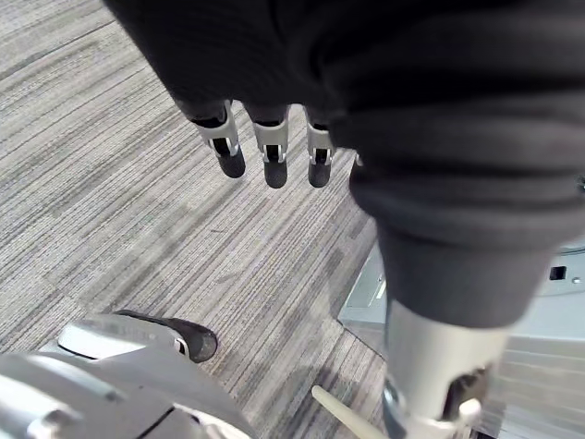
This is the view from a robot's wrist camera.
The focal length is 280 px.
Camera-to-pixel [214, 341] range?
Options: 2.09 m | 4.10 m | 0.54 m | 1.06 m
0.54 m
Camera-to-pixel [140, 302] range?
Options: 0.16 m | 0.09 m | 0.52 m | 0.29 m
0.52 m
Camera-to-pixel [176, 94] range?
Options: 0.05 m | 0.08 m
0.08 m
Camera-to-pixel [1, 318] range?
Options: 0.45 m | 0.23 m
0.45 m
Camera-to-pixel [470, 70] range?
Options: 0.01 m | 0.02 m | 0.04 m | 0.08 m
0.04 m
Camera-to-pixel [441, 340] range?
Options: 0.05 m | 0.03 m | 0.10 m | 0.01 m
0.05 m
